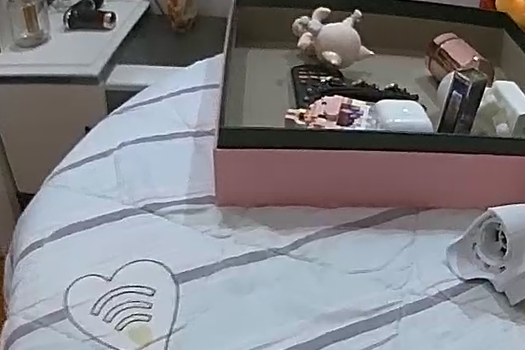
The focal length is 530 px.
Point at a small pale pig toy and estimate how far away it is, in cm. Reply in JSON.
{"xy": [334, 36], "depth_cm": 42.9}
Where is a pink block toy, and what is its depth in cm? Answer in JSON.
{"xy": [325, 111], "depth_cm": 33.9}
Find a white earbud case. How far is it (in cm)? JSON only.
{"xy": [402, 113], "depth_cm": 39.2}
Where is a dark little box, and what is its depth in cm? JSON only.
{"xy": [460, 99], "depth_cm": 33.3}
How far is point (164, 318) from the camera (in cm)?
26.6
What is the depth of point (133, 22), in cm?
114.3
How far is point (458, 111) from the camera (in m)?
0.338
